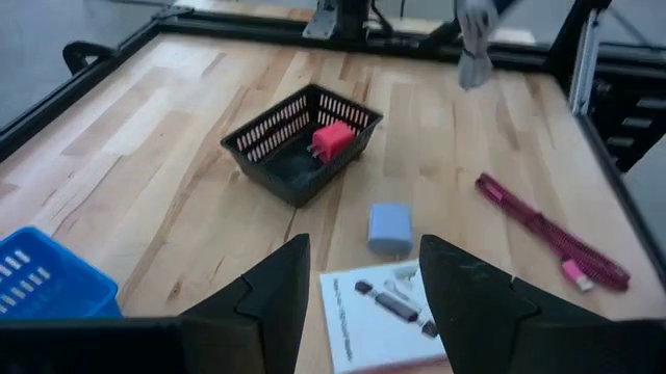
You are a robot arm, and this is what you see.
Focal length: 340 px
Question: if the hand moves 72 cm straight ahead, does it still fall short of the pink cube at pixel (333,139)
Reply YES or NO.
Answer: NO

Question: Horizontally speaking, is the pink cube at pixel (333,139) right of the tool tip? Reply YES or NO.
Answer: NO

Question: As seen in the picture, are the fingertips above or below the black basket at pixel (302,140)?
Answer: below

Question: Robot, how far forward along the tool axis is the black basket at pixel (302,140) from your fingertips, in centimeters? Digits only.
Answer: 34

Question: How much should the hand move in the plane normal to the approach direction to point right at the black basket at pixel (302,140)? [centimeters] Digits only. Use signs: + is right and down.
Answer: (-5, 3)

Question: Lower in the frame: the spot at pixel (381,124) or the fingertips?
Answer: the fingertips

